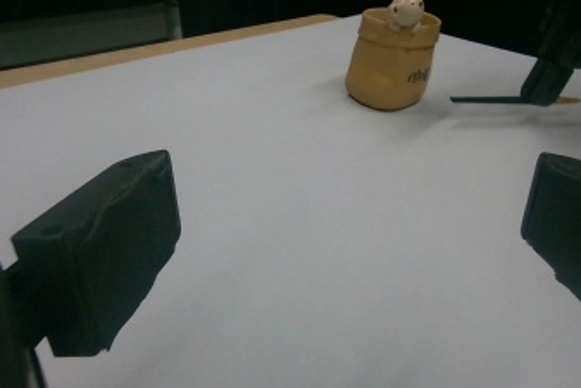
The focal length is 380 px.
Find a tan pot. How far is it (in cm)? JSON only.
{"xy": [393, 66], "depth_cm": 33.7}
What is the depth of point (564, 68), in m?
0.33
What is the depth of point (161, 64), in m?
0.40
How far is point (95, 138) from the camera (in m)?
0.28
